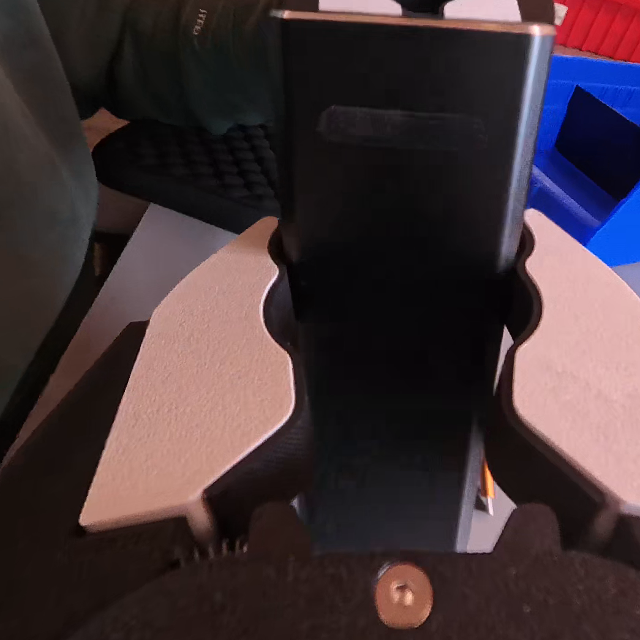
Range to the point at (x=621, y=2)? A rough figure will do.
27 in
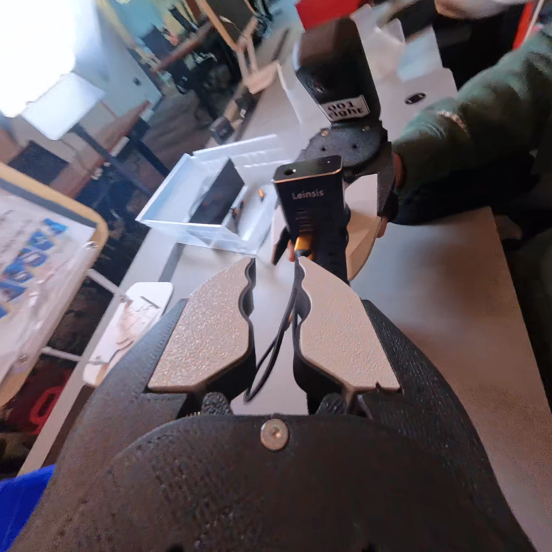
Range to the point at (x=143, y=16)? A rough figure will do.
173 in
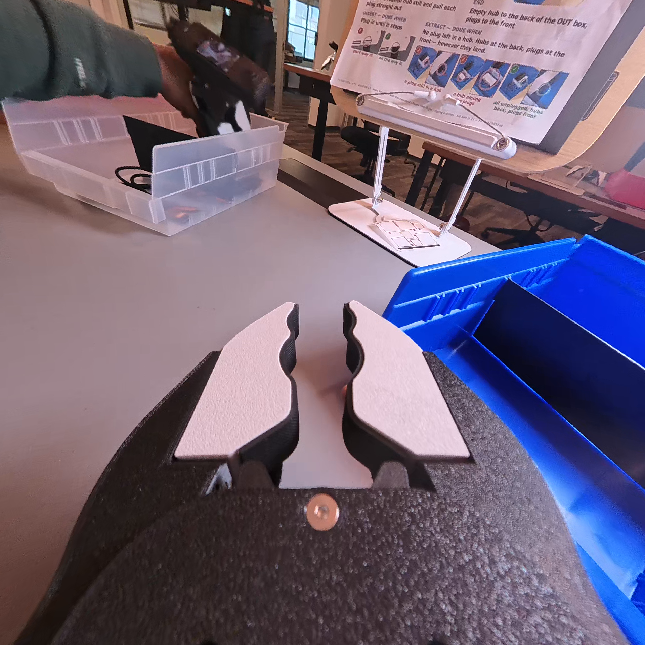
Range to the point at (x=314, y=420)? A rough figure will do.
8 in
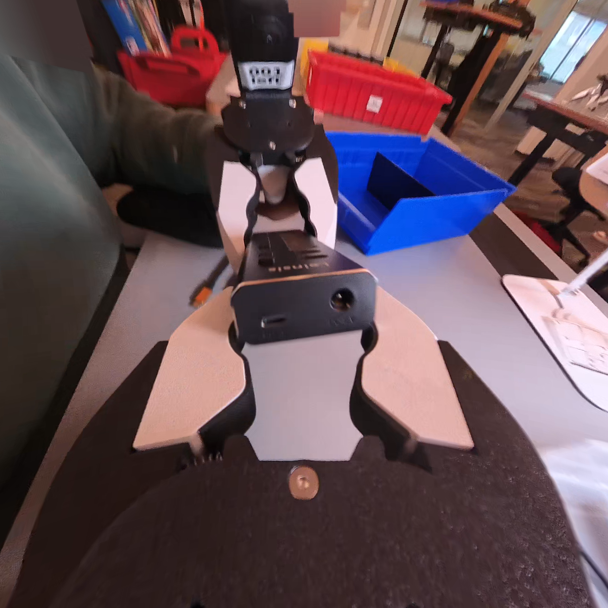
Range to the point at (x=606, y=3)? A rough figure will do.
145 in
